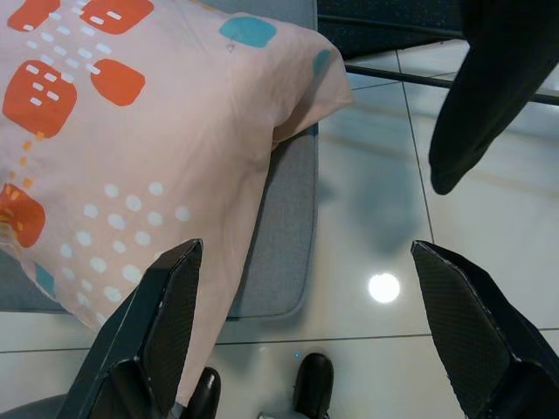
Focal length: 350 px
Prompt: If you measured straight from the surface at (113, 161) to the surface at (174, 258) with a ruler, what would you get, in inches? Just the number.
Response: 10.3

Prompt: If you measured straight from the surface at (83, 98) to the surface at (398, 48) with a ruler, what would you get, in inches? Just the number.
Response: 35.4

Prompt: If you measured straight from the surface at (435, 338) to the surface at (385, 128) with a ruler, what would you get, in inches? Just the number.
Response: 34.3

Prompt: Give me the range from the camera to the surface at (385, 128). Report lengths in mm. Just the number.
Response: 910

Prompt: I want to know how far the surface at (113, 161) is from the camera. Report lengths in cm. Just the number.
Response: 31.9

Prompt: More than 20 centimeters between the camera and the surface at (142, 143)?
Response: Yep

